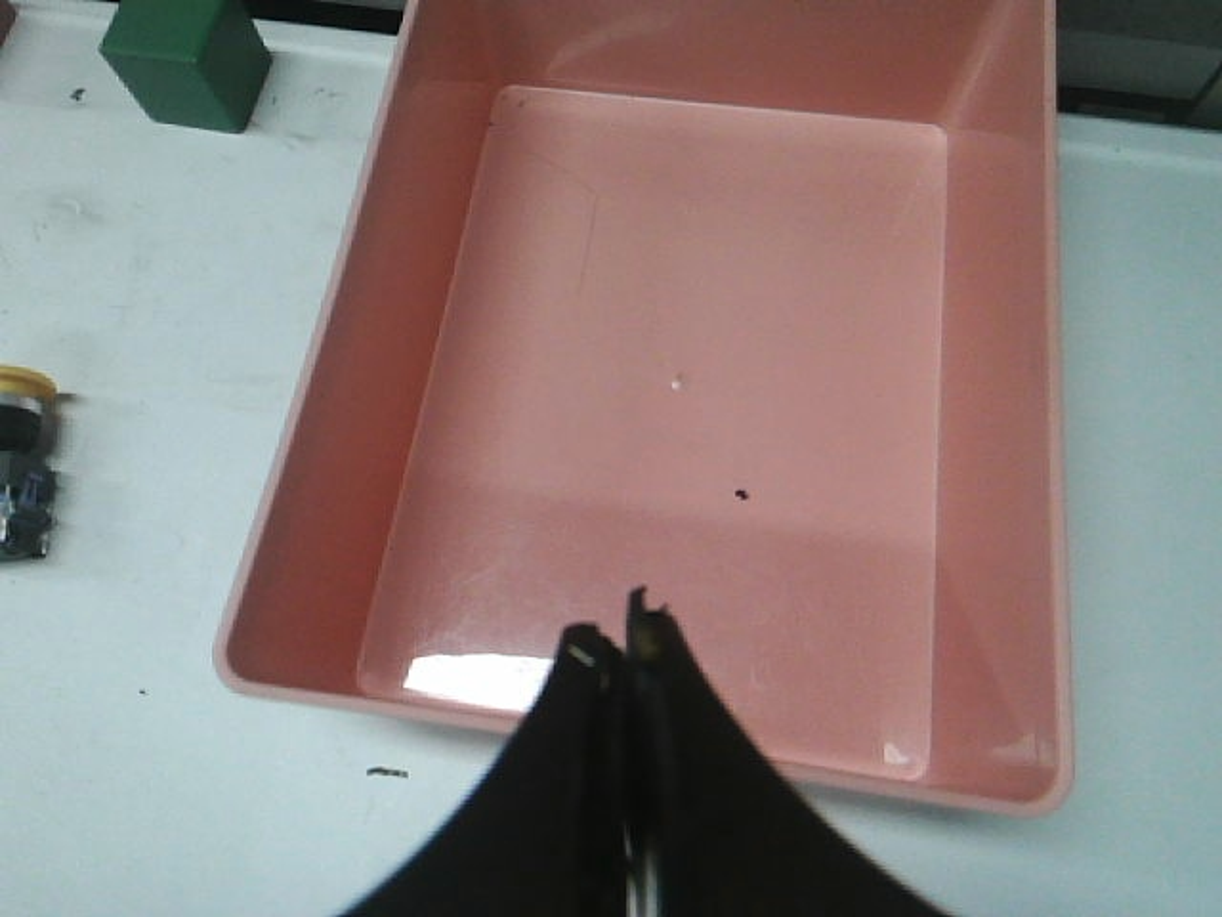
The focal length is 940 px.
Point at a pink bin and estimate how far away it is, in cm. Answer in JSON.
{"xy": [669, 402], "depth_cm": 39.9}
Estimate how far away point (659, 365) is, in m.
0.406
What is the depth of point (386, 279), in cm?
34.9
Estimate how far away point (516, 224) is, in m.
0.433
